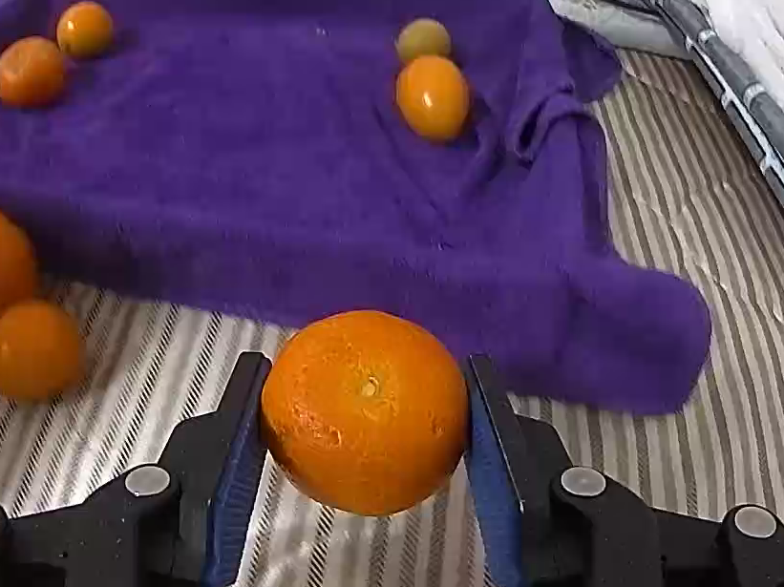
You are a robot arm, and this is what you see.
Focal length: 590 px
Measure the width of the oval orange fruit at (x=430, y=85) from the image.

3.1 centimeters.

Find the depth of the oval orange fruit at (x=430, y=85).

23.9 centimeters.

